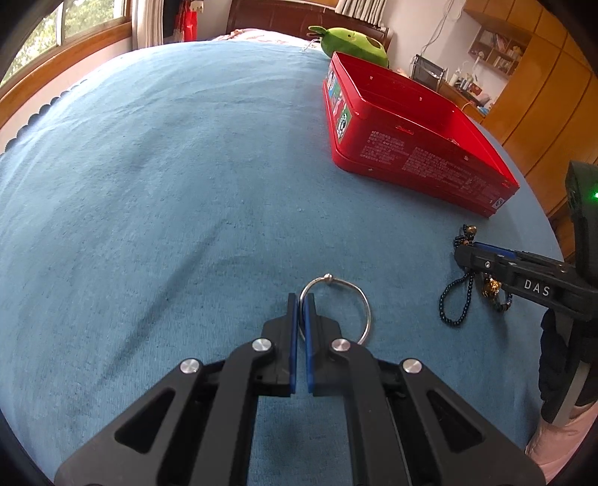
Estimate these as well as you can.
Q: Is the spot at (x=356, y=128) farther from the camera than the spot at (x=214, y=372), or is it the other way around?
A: the spot at (x=356, y=128)
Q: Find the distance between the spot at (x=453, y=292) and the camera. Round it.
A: 16 cm
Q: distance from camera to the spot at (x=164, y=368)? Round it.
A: 9 cm
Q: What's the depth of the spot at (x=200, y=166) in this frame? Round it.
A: 16 cm
